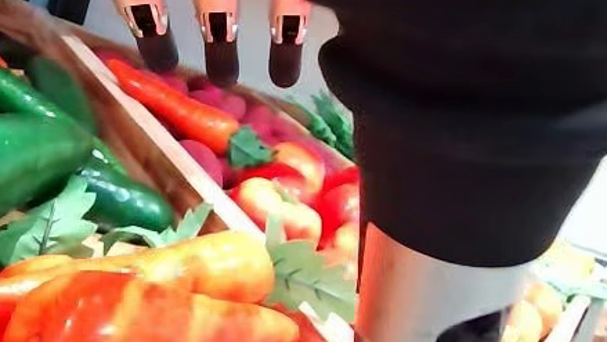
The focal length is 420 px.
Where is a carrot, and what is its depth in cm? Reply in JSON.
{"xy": [197, 121], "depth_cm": 41.7}
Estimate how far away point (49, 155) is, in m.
0.215
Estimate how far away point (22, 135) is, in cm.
20.2
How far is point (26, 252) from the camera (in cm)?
19.4
